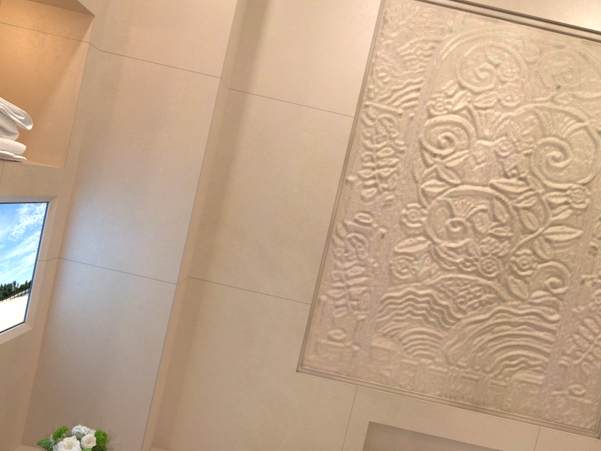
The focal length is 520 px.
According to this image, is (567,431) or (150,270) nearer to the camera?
(150,270)

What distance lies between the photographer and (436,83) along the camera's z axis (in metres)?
1.74

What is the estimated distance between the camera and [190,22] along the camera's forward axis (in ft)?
5.10

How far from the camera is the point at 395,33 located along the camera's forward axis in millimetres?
1727

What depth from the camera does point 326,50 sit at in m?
1.71

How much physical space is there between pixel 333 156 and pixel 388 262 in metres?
0.40

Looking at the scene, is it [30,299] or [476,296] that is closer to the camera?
[30,299]

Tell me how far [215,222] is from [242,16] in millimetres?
671

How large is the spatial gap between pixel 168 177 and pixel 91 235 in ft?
0.98

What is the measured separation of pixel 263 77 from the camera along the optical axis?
1.71m

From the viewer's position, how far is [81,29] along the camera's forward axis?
4.86ft

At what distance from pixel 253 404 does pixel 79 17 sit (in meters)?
1.32

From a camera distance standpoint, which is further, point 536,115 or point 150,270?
point 536,115

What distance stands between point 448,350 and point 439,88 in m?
0.89

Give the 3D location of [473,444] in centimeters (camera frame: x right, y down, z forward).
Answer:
(61, 77, 182)

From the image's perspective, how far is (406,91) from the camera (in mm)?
1735

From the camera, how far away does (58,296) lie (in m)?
1.60

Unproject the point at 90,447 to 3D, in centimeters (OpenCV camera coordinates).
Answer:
(-55, 58, 135)

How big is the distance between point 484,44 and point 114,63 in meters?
1.19

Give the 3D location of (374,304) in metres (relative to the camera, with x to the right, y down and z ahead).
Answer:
(0.25, 0.27, 1.78)

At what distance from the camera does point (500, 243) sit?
5.80 ft
